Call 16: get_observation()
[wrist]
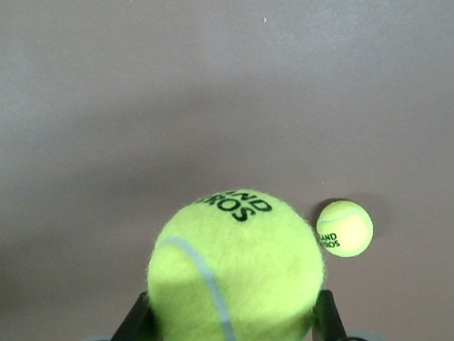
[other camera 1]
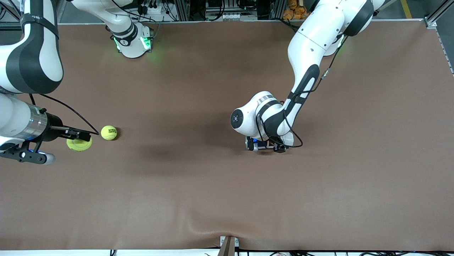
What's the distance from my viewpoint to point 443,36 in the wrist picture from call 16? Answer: Approximately 43.7 centimetres.
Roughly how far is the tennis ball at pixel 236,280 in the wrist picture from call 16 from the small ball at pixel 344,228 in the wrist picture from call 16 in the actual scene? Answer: Approximately 34.8 centimetres.
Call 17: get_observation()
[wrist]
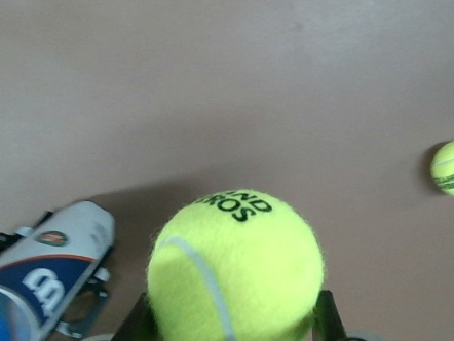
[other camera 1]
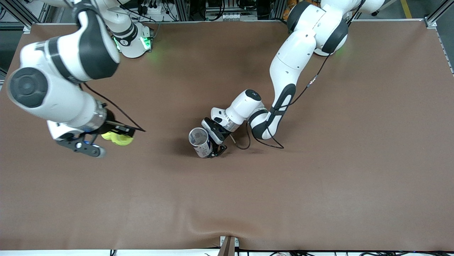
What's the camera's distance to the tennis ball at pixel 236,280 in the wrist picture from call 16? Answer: Approximately 12.7 centimetres.
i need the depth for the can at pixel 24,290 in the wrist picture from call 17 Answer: Approximately 31.9 centimetres.
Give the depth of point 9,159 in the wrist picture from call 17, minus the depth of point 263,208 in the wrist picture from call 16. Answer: 35.3 centimetres.
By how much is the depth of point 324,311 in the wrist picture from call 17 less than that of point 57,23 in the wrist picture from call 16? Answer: 33.3 centimetres.
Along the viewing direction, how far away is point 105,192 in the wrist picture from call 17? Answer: Approximately 50.6 centimetres.
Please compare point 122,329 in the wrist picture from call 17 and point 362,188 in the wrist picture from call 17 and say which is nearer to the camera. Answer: Point 122,329 in the wrist picture from call 17.
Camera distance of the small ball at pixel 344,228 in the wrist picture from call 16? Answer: Approximately 44.8 centimetres.
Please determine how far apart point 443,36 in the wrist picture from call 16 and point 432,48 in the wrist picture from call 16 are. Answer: Approximately 1.7 centimetres.
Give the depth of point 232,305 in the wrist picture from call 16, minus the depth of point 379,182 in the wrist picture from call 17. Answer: -36.0 centimetres.
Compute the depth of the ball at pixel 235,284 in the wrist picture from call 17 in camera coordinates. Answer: Approximately 12.8 centimetres.
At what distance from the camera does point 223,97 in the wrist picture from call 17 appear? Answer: Approximately 47.0 centimetres.
